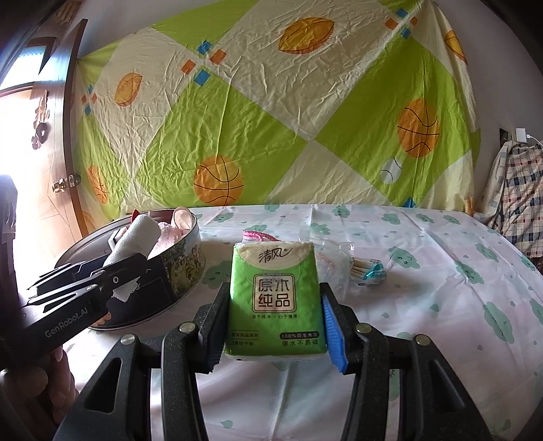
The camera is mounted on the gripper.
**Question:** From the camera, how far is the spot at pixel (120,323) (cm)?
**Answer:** 17.4 cm

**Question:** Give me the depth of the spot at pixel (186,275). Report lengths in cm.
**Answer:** 24.2 cm

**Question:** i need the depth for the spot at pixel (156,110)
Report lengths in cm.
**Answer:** 45.8 cm

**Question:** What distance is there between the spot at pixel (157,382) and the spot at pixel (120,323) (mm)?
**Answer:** 94 mm

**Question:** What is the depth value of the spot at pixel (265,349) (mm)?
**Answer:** 88 mm

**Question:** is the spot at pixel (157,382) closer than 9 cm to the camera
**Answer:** nope

